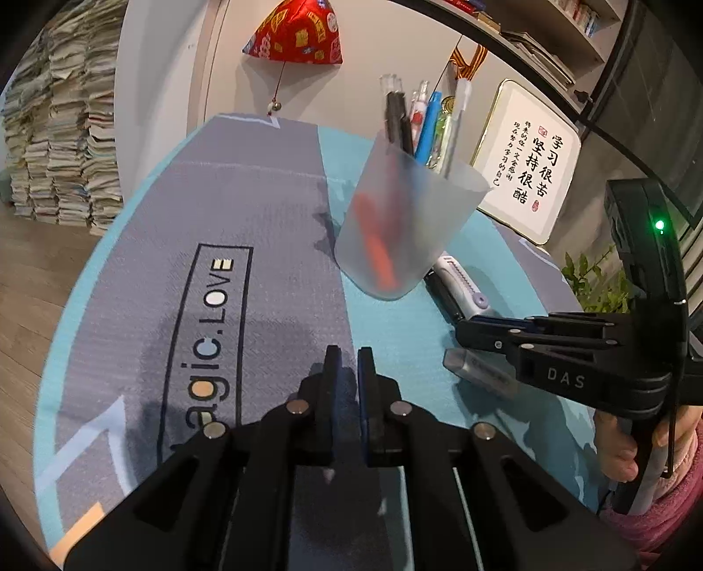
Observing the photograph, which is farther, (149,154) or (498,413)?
(149,154)

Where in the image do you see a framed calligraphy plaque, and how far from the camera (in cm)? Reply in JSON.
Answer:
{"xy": [527, 162], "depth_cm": 33.3}

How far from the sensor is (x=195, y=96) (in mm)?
419

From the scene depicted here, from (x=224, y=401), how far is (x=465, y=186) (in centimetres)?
18.8

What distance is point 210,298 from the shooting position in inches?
5.49

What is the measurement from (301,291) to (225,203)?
10.5cm

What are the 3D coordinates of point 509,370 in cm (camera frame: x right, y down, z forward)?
(12.3, 6.7, 18.0)

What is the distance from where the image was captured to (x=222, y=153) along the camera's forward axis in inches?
9.57

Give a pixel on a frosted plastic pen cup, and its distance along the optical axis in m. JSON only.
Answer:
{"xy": [408, 219], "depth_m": 0.140}

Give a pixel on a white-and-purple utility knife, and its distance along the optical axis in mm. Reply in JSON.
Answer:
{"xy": [462, 286], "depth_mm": 200}

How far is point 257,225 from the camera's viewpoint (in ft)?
0.63

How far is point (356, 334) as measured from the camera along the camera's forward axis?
160mm

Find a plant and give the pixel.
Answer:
[592,281]

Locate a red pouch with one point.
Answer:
(294, 31)

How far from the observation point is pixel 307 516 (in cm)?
8.4

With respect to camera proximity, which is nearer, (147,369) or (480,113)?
(147,369)

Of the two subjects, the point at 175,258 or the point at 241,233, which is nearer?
the point at 175,258

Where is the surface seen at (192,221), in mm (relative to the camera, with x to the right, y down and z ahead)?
(-119, -49, 171)

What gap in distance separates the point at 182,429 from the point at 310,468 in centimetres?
6.1

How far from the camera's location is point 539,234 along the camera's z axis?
0.38 metres

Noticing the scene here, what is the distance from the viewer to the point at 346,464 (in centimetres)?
10.7

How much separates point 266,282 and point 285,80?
1.820ft
